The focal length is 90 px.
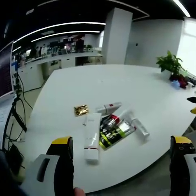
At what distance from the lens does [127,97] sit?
0.475m

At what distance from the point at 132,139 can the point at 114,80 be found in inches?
20.05

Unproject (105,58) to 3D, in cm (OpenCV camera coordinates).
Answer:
(20.8, -130.9, 264.3)

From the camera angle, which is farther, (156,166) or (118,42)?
(118,42)

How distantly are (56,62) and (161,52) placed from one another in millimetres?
5139

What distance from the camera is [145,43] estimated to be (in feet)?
7.141

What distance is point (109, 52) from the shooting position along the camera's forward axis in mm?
2508

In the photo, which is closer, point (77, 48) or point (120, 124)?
point (120, 124)

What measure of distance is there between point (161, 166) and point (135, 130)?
17.2 centimetres

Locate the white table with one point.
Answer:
(102, 86)

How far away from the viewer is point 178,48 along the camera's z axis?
1.190m

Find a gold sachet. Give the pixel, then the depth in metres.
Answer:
(81, 109), 0.391 metres

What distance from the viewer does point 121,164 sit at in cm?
18.7

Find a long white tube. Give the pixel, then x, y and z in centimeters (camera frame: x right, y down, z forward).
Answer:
[91, 137], at (-2.4, 11.7, 24.6)

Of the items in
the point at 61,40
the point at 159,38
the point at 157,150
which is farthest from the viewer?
the point at 61,40

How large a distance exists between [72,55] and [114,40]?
4.434 ft

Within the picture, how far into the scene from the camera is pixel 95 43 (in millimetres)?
5276

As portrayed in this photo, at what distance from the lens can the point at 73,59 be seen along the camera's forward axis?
210.7 cm

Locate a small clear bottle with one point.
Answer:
(139, 127)

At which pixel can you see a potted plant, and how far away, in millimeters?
(170,65), 657 millimeters

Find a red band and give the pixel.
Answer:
(113,118)

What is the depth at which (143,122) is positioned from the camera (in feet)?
1.024

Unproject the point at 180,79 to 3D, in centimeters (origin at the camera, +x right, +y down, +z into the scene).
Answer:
(94.3, -23.5, 65.6)
